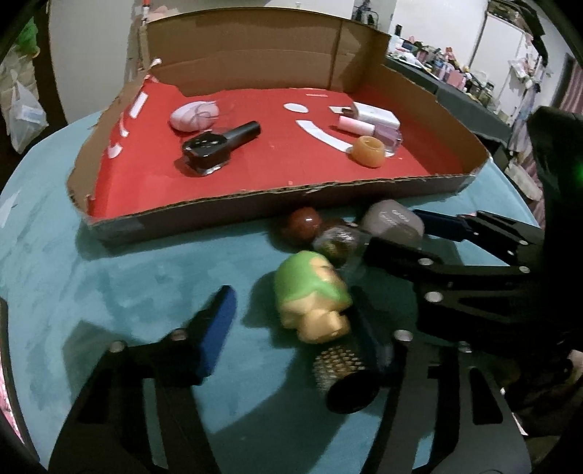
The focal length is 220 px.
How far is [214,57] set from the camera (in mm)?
235

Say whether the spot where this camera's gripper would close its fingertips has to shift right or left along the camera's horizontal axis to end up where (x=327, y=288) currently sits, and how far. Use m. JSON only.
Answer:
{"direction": "right", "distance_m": 0.018}

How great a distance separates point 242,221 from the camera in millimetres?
149

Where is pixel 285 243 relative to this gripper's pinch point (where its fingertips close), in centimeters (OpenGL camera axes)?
(-0.2, 2.8, -2.0)

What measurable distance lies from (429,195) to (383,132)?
90 millimetres

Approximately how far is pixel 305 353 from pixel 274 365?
18mm

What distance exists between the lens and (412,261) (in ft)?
0.37

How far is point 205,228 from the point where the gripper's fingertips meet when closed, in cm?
6.9

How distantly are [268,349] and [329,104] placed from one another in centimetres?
33.0

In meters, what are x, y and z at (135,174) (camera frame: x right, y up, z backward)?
(-0.124, 0.047, -0.146)

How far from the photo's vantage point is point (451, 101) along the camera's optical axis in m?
0.71

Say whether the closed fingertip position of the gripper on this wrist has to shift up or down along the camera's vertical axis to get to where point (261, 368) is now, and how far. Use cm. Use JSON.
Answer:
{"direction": "down", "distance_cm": 3.7}

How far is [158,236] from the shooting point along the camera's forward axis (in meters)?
0.13

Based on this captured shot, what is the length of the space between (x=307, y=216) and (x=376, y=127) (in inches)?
6.82

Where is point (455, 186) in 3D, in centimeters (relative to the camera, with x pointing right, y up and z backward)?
(18.3, 5.1, -19.5)

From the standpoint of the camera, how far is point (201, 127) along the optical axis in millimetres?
206

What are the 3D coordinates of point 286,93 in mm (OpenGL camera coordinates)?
(-5, 212, -297)

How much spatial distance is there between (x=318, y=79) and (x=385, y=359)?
15.24 inches

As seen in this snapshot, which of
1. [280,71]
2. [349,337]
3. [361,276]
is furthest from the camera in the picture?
[280,71]

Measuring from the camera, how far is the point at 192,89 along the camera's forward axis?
0.26 meters

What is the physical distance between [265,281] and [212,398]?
0.08 metres

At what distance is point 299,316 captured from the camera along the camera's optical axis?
0.330ft

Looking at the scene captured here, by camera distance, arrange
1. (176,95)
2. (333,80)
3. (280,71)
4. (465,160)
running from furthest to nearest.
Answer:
(333,80), (280,71), (176,95), (465,160)

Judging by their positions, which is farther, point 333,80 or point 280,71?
point 333,80

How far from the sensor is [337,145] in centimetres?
22.3

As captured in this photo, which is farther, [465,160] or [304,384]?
[465,160]

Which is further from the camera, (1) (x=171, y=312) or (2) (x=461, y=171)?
(2) (x=461, y=171)
